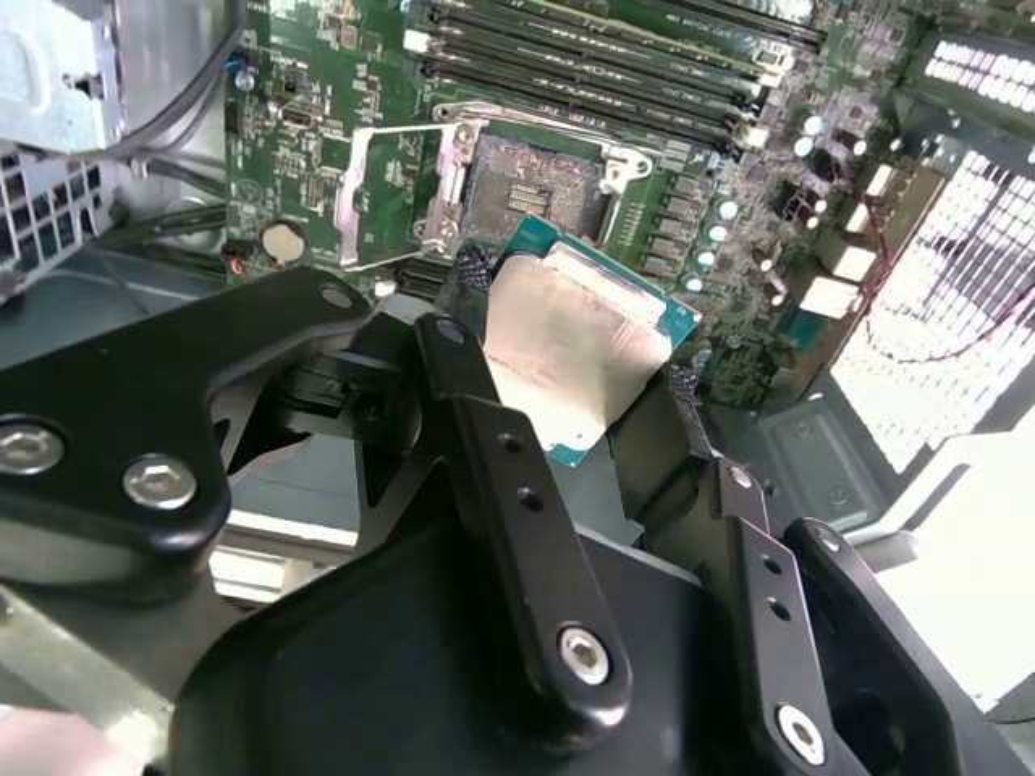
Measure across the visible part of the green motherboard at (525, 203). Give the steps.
Actual size ≈ 29.8 cm
Endpoints: (230, 203), (857, 203)
Size in pixels = 857 - 230 = 627 px
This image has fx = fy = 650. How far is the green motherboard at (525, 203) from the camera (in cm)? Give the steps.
Distance from the camera = focal length · actual size / size in pixels = 650 · 29.8 / 627 = 30.9 cm
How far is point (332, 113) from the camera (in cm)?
28.7
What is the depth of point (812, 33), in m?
0.260
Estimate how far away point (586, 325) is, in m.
0.140
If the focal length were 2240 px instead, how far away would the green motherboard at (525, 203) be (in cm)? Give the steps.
Distance from the camera = focal length · actual size / size in pixels = 2240 · 29.8 / 627 = 106.5 cm
